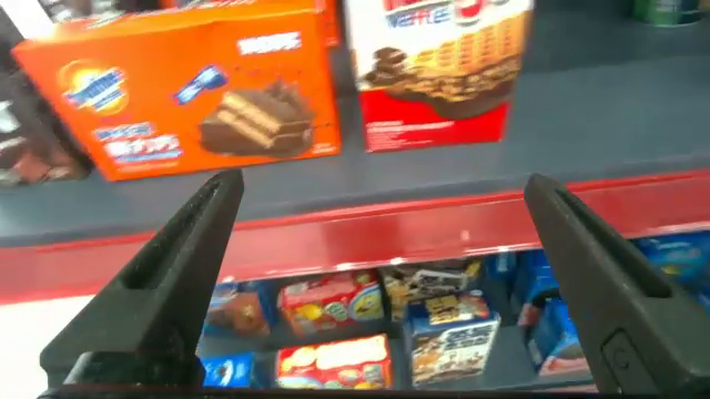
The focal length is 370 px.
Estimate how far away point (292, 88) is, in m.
0.23
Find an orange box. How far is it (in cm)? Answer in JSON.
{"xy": [200, 94], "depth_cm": 23.0}
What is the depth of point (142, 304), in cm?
7.2
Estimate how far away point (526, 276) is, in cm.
53.5
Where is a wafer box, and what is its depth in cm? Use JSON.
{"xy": [437, 67], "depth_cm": 22.1}
